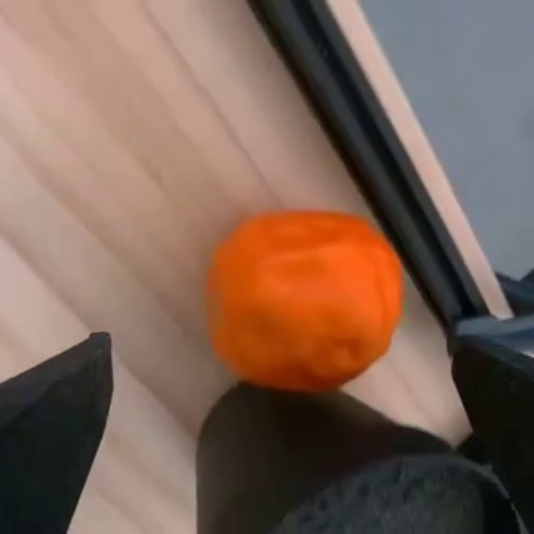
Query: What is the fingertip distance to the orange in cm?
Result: 5.6 cm
